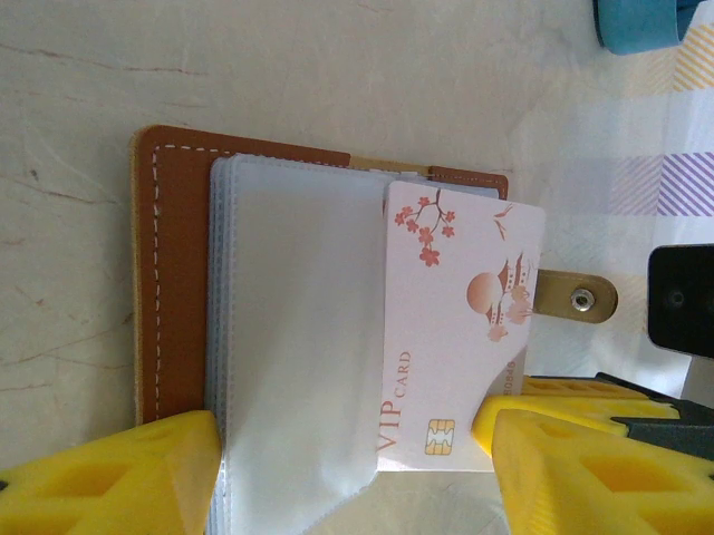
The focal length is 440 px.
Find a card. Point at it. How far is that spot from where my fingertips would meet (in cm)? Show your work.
Where the fingertips would meet: at (354, 434), depth ≈ 9.3 cm
Card: at (462, 250), depth ≈ 13.1 cm
Ahead = object depth - fingertip depth = 13.1 - 9.3 = 3.8 cm
Right of the fingertips ≈ 3.3 cm
Down from the fingertips ≈ -4.1 cm
Total distance = √(ahead² + right² + down²) = √(3.8² + 3.3² + (-4.1)²) = 6.5 cm
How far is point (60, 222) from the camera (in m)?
0.07
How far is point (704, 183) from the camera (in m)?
0.60
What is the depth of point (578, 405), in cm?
13.9
